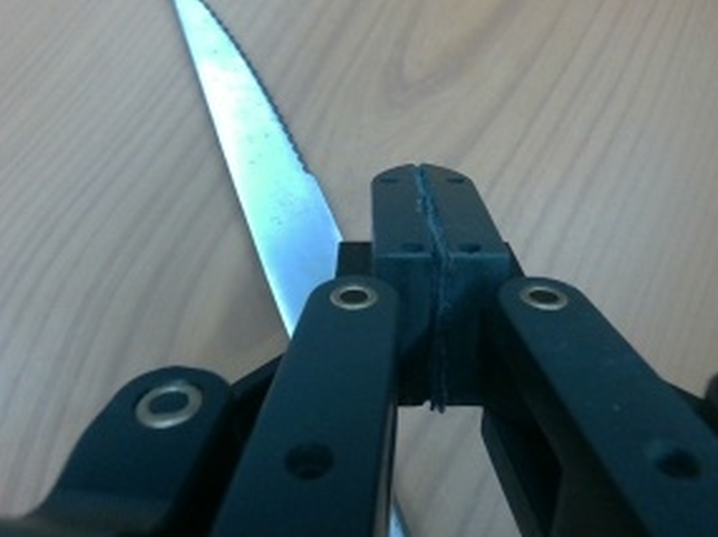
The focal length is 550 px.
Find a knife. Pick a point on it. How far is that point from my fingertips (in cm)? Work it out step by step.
Where the fingertips would meet: pixel (429, 244), depth ≈ 11.2 cm
Knife: pixel (293, 228), depth ≈ 14.2 cm
Ahead = object depth - fingertip depth = 14.2 - 11.2 = 3.0 cm
Right of the fingertips ≈ -3.2 cm
Down from the fingertips ≈ -0.4 cm
Straight-line distance = sqrt(ahead^2 + right^2 + down^2) = sqrt(3.0^2 + (-3.2)^2 + (-0.4)^2) = 4.4 cm
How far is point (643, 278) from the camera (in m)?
0.157
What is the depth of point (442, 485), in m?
0.136
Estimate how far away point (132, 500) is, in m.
0.047
